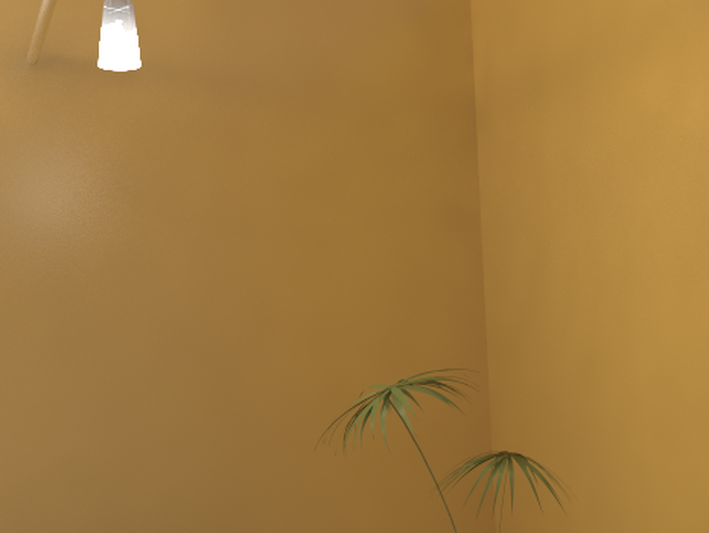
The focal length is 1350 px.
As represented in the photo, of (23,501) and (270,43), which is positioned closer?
(23,501)

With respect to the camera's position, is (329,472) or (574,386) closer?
(574,386)

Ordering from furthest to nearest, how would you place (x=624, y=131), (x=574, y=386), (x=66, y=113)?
(x=66, y=113) > (x=574, y=386) > (x=624, y=131)

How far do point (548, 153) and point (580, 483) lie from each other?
1.80m

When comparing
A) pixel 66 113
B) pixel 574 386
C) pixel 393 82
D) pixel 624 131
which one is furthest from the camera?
pixel 393 82

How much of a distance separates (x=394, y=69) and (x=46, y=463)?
10.2 ft

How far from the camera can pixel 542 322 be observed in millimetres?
7530

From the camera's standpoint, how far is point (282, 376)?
7.90m

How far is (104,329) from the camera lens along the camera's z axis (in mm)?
7618

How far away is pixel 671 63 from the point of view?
20.2 ft

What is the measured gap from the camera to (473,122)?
8.40 m

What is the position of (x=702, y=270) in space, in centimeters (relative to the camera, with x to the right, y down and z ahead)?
(154, 2, 595)

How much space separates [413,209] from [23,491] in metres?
2.79

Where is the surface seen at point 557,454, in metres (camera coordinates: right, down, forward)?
(1.11, 1.03, 7.37)

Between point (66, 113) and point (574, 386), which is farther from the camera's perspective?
point (66, 113)

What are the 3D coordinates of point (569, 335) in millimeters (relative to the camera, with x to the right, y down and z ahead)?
(1154, 371, 7208)

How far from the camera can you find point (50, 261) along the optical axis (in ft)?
24.8

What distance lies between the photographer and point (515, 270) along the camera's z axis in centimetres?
788

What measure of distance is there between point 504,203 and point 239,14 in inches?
76.1

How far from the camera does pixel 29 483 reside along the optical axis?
7.43 meters

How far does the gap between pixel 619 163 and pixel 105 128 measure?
9.68ft

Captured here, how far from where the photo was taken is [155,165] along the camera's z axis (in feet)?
25.5

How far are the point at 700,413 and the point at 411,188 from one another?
2.80m
